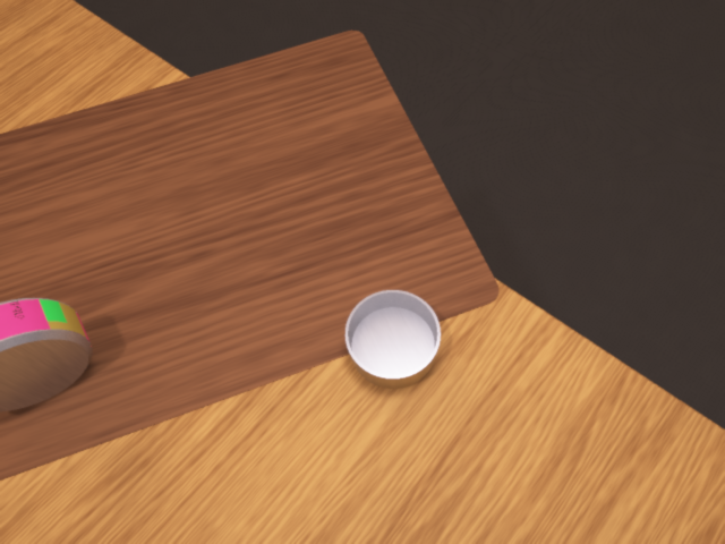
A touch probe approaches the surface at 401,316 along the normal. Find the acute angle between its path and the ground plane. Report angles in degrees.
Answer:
approx. 90°
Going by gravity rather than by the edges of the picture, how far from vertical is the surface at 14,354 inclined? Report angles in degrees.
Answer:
approx. 0°
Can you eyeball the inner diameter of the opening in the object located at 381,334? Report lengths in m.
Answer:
approx. 0.061 m
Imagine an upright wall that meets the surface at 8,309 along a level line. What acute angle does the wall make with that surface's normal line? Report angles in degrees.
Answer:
approx. 24°
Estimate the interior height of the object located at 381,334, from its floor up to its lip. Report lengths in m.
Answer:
approx. 0.023 m
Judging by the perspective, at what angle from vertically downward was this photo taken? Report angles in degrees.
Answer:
approx. 29°
